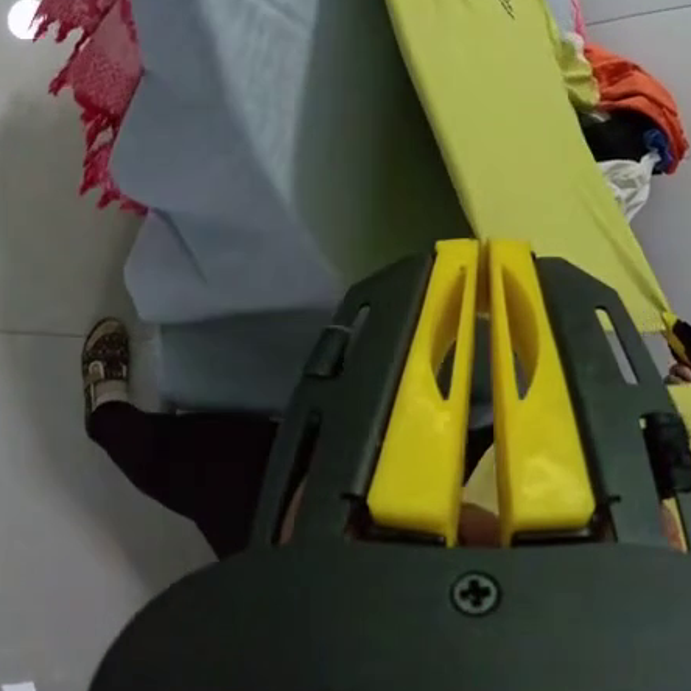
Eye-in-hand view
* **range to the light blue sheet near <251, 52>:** 25cm
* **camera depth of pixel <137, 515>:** 94cm
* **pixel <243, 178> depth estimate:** 29cm
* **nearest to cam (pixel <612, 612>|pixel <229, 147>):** Pixel <612, 612>
